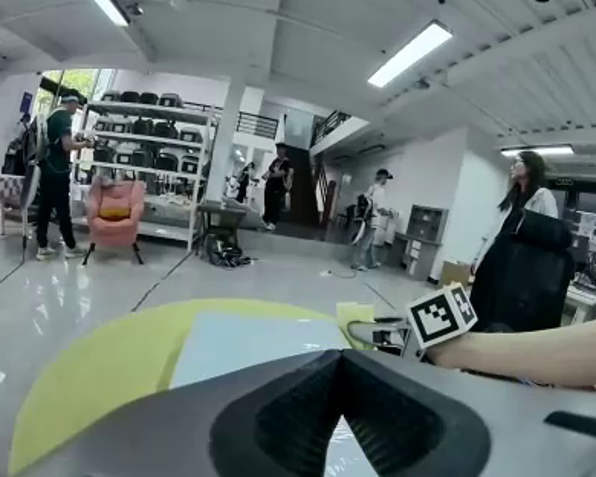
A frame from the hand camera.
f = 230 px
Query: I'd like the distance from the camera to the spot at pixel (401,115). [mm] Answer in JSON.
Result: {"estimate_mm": 3463}
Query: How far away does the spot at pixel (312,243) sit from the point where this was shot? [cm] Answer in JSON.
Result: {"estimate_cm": 383.1}
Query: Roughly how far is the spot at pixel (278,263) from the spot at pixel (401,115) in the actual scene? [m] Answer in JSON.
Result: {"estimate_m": 3.220}
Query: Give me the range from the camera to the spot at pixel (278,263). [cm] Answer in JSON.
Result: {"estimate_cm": 323.2}
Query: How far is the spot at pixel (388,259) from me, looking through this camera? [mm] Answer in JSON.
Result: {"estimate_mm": 4139}
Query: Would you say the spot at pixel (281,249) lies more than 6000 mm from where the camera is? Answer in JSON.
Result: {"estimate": false}
